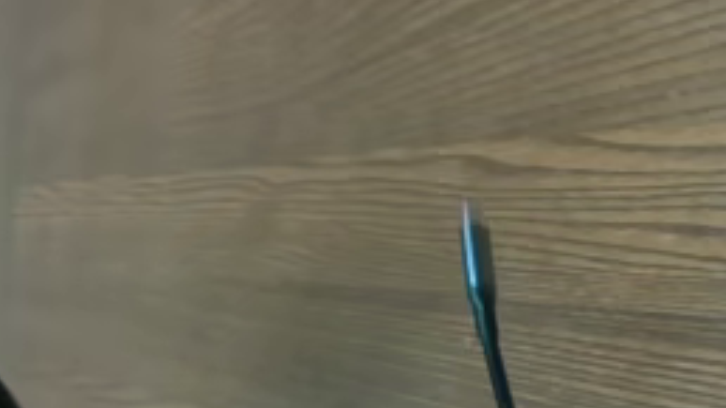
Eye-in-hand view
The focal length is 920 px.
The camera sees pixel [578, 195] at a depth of 38 cm.
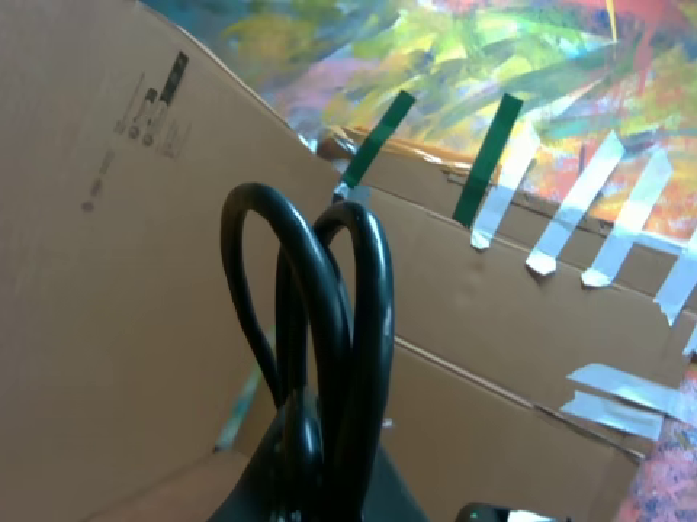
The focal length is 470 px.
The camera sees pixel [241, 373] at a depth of 110 cm.
